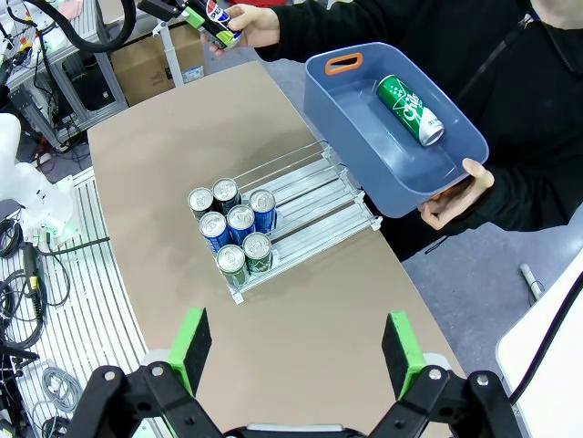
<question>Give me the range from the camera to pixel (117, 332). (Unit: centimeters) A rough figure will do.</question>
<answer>Approx. 77cm.</answer>
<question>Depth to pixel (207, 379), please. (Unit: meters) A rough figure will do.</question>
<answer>Approx. 0.62m.</answer>
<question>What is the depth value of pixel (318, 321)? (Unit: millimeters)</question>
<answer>Approx. 677mm.</answer>
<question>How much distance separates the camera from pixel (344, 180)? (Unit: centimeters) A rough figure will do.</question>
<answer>Approx. 80cm.</answer>
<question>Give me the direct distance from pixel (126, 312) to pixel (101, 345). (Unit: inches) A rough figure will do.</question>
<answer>Approx. 5in.</answer>
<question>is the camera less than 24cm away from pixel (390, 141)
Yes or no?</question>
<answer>No.</answer>
